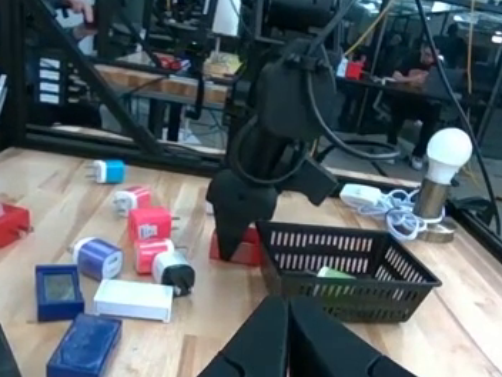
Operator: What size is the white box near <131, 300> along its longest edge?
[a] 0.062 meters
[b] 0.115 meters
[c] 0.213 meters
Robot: a
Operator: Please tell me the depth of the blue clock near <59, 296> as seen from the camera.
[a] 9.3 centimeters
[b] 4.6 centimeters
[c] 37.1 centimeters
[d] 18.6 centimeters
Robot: c
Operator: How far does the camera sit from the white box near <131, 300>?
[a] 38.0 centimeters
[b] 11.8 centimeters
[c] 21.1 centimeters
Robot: a
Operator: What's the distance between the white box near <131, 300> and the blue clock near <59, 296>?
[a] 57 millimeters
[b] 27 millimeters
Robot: a
